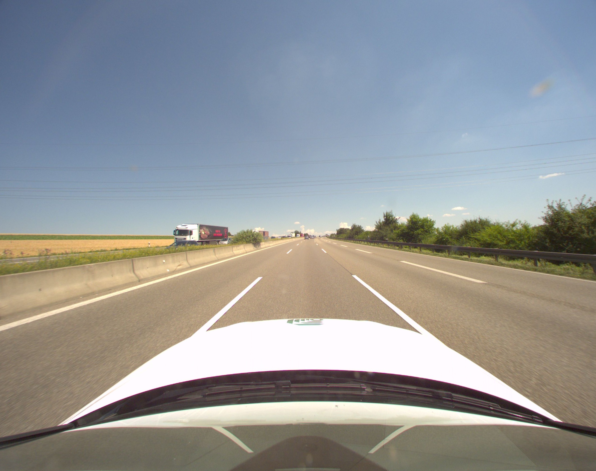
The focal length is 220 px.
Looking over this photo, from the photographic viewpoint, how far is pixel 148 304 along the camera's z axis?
510 centimetres

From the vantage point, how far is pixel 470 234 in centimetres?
1928

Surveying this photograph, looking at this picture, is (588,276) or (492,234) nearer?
(588,276)

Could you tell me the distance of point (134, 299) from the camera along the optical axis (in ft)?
18.2

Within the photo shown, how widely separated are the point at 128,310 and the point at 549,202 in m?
18.9

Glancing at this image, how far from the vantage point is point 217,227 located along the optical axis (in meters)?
45.1

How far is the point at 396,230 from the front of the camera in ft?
103

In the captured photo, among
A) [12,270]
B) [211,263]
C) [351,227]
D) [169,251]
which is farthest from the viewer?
[351,227]

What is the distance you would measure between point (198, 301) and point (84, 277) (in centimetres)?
356

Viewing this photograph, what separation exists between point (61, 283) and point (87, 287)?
2.00 ft

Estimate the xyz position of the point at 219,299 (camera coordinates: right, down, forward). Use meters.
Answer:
(-2.05, 1.60, 5.56)

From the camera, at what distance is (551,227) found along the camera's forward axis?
38.7 feet

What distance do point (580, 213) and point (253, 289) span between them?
16368 millimetres

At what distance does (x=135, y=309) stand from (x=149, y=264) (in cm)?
449

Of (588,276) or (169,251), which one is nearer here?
(588,276)

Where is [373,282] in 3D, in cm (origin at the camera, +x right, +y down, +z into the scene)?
(234, 155, 732)

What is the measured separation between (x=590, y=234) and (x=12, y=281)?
781 inches

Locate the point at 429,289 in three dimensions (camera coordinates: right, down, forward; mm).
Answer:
(3541, 1512, 6222)

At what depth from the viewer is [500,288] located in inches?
243

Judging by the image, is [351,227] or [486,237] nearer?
[486,237]

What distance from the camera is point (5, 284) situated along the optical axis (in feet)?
14.8

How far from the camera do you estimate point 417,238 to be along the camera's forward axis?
27.3 metres

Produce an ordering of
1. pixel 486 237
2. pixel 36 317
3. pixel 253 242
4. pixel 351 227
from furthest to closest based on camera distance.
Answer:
pixel 351 227, pixel 253 242, pixel 486 237, pixel 36 317
